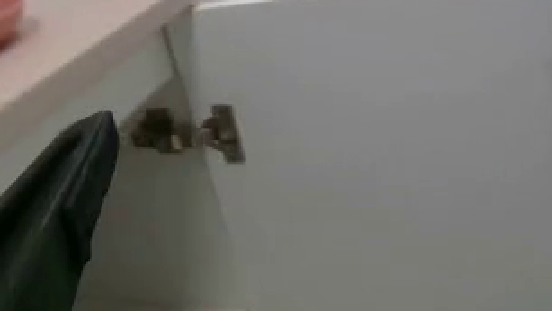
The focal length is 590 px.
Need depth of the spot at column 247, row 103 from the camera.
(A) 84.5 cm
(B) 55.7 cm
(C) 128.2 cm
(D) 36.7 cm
(B)
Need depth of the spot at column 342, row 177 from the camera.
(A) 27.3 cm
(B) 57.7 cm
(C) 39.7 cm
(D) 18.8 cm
(B)
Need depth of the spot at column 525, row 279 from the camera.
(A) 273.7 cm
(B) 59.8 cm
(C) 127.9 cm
(B)
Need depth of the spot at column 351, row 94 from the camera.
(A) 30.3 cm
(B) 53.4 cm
(B)
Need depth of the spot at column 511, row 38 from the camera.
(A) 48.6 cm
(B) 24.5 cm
(A)
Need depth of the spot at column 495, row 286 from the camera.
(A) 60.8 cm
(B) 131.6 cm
(A)
